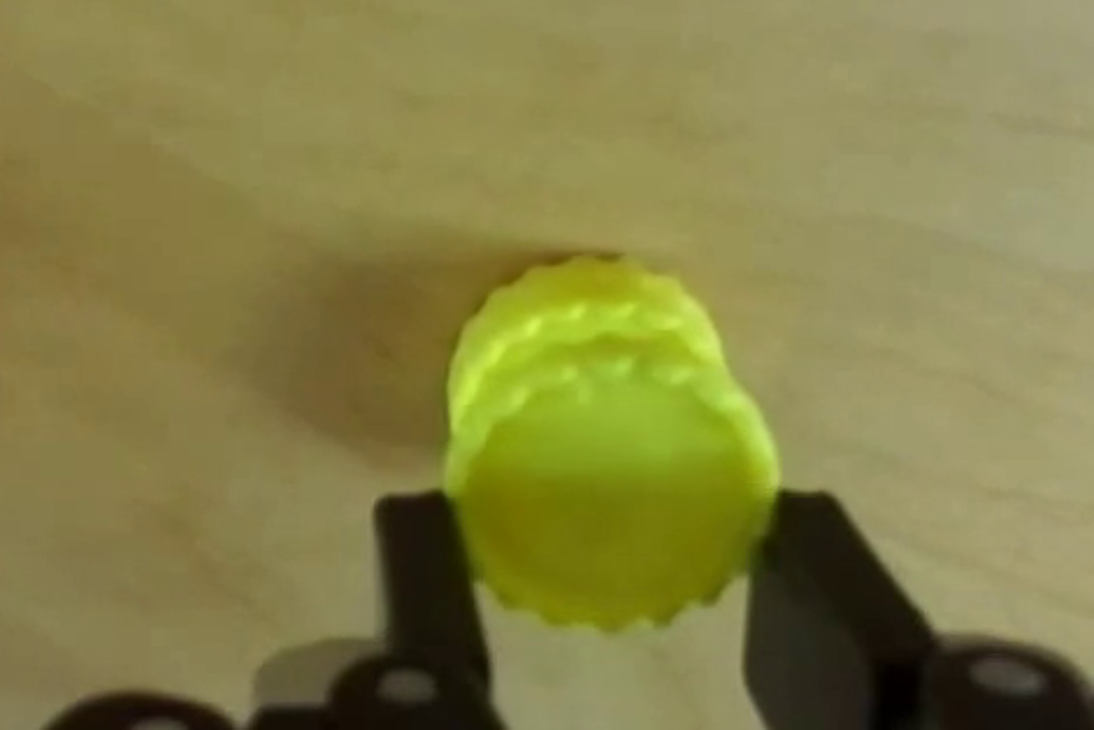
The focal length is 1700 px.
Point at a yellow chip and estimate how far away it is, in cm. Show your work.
Position in the image: (616, 512)
Endpoints: (448, 498), (746, 392)
Apparent size = sqrt((746 - 448)^2 + (498 - 392)^2) = 316 px
Actual size: about 2.9 cm
Distance from the camera = focal length * actual size / apparent size = 1700 * 2.9 / 316 = 15.6 cm
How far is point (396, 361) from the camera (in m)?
0.20
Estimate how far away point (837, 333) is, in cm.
20.1
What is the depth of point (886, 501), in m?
0.22
